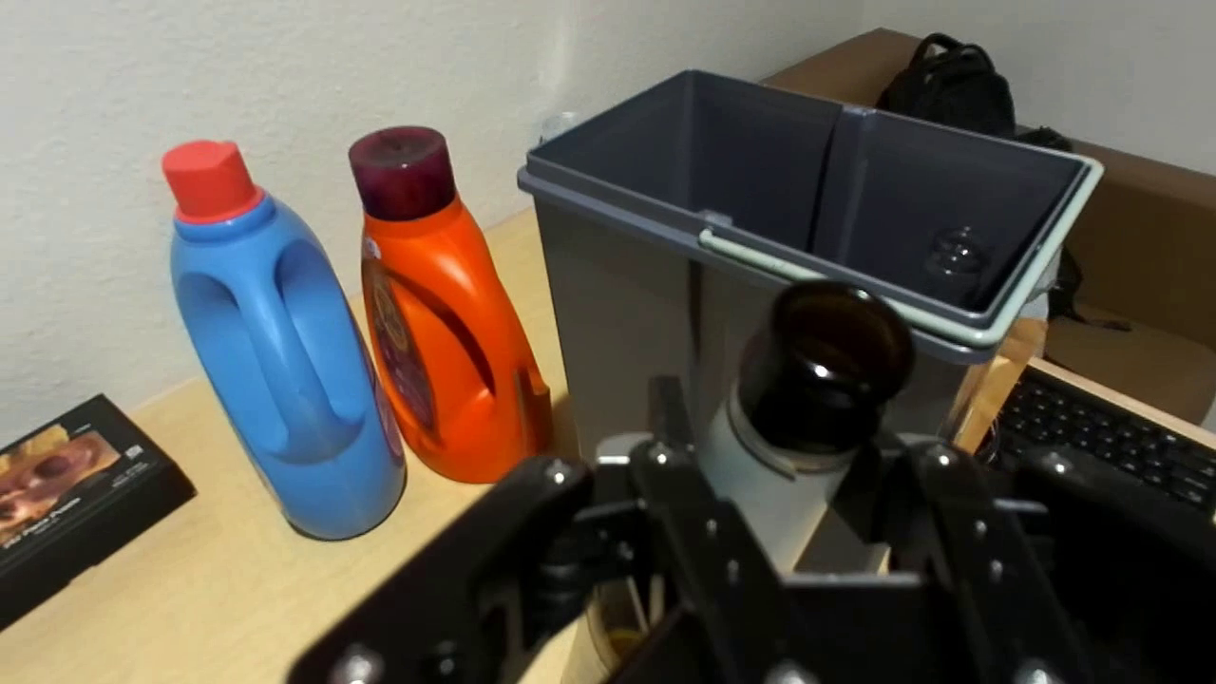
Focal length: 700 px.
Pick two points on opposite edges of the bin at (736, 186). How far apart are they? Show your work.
Actual size ≈ 23.0 cm
Opposite edges: (547, 269), (1063, 236)
Size in the image = √((1063 - 547)² + (269 - 236)²) = 517 px
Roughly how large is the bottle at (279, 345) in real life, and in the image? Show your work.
Actual size ≈ 32.2 cm
Opposite edges: (191, 142), (361, 532)
Size in the image = √((361 - 191)² + (532 - 142)²) = 425 px
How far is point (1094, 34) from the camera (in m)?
1.183
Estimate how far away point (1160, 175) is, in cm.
117.0
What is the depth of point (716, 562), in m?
0.092
